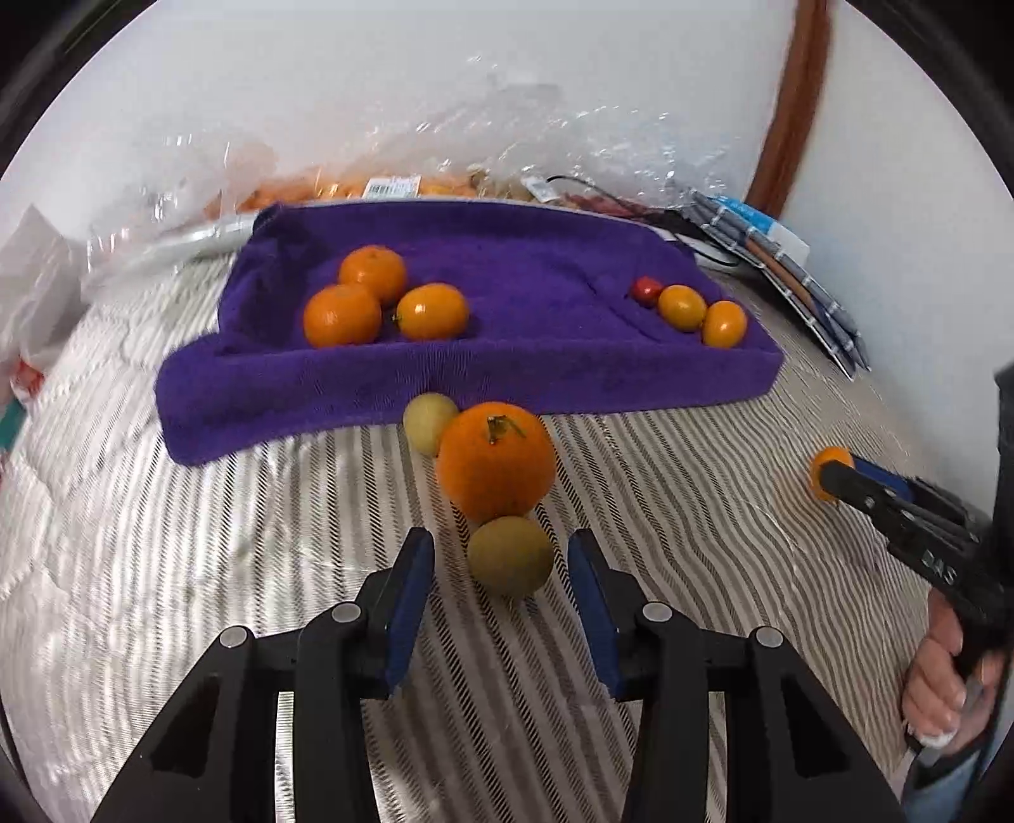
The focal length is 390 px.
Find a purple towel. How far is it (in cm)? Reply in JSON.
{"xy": [505, 255], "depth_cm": 28.5}
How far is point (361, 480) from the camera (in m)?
0.147
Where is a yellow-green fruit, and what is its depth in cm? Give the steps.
Position in the image: (508, 552)
Edges: (468, 553), (552, 559)
Span in pixels = sqrt((552 - 468)^2 + (559 - 553)^2) = 84 px
Real span: about 2.7 cm
Depth = focal length * real span / span in pixels = 390 * 2.7 / 84 = 12.5 cm
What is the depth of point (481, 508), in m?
0.126
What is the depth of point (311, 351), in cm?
13.5
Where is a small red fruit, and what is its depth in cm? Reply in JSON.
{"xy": [646, 290], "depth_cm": 25.6}
